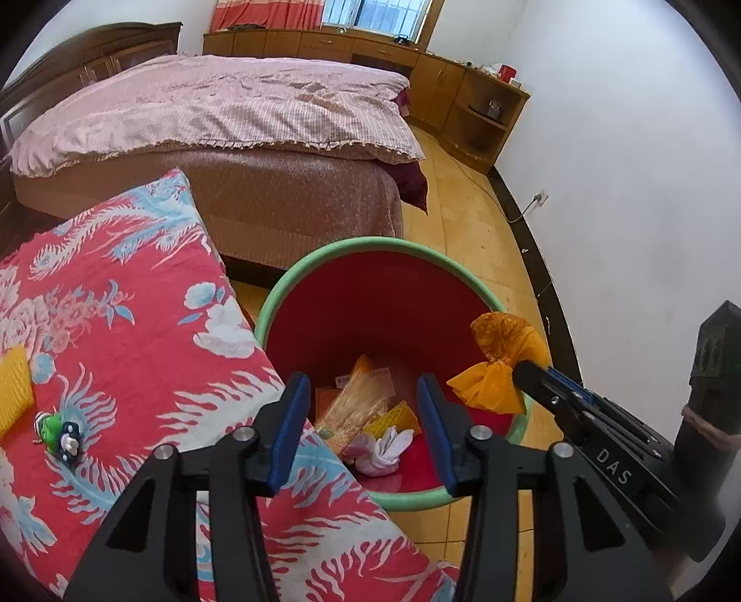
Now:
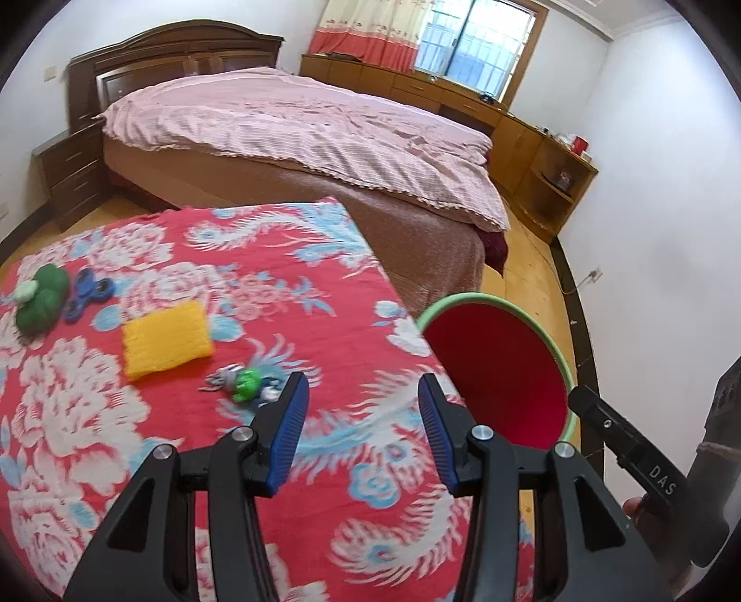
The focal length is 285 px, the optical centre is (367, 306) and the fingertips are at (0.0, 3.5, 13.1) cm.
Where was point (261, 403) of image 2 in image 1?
[64, 455]
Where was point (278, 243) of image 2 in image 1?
[98, 246]
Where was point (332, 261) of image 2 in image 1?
[147, 249]
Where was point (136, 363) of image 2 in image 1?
out of view
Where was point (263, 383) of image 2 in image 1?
[63, 430]
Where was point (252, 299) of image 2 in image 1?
[65, 325]
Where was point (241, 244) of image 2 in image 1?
[68, 259]
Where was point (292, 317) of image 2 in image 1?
[94, 337]
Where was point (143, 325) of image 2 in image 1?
out of view
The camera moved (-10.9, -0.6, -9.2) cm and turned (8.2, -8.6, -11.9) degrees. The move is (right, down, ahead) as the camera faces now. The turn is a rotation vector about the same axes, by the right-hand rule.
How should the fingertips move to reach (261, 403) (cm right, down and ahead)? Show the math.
In image 1: (64, 455)
Lens distortion: too large to triangulate
Depth by eye ≈ 18.2 cm
Right of the camera ≈ -7.4 cm
Down from the camera ≈ 6.8 cm
Offset = (right, down, depth) - fingertips = (-7.4, 6.8, 18.2) - (0.0, 3.5, 13.1) = (-7.4, 3.3, 5.1) cm
Would the fingertips close on that exact spot? no
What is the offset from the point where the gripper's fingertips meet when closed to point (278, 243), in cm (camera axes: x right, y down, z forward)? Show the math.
In image 1: (98, 246)
Lens distortion: too large to triangulate
Depth by eye ≈ 31.2 cm
Right of the camera ≈ -10.3 cm
Down from the camera ≈ -7.2 cm
Offset = (right, down, depth) - fingertips = (-10.3, -7.2, 31.2) - (0.0, 3.5, 13.1) = (-10.3, -10.7, 18.1) cm
Would the fingertips close on that exact spot? no
